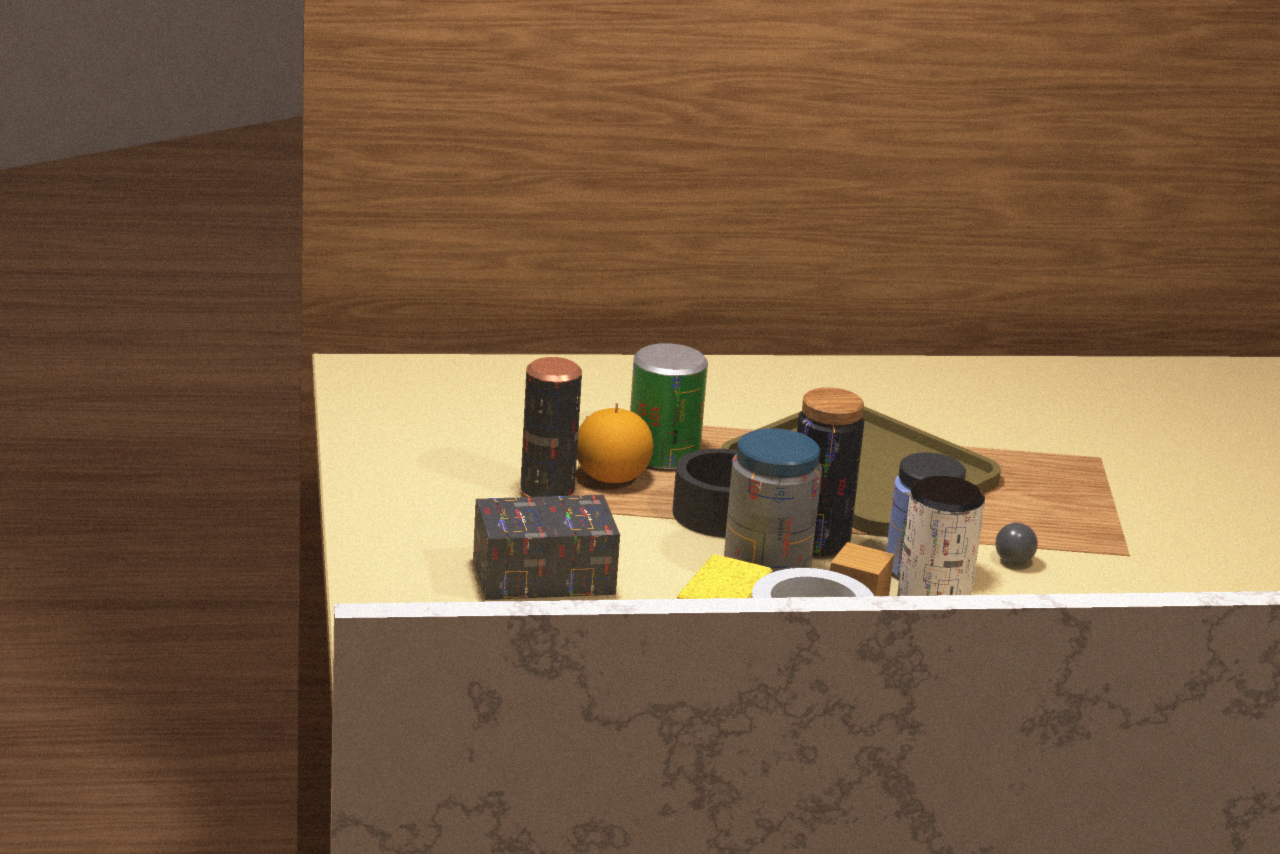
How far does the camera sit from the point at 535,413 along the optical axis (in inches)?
89.87

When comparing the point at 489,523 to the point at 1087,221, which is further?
the point at 1087,221

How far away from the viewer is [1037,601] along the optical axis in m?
1.74

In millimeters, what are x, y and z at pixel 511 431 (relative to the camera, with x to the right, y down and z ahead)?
(-132, 5, 2466)

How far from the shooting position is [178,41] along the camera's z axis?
5.67m

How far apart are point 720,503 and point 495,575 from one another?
0.25 meters

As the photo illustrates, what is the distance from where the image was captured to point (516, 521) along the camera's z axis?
84.57 inches

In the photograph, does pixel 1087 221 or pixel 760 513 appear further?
pixel 1087 221

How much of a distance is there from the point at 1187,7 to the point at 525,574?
3.490 feet

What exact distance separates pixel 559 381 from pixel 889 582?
1.197 feet

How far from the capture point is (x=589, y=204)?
8.726 ft

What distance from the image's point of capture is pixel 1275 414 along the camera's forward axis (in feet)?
8.65

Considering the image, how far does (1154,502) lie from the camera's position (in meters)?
2.42

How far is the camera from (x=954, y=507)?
2100 millimetres

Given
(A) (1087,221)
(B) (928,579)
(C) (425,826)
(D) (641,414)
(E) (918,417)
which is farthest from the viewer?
(A) (1087,221)

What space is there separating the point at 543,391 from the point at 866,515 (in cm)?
33.3

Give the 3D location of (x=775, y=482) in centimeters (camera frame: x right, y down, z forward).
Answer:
(12.1, 5.0, 214.9)

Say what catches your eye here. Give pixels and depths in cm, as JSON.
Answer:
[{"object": "box", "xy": [545, 547], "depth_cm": 213.0}, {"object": "ball", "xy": [1016, 543], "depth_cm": 224.8}]
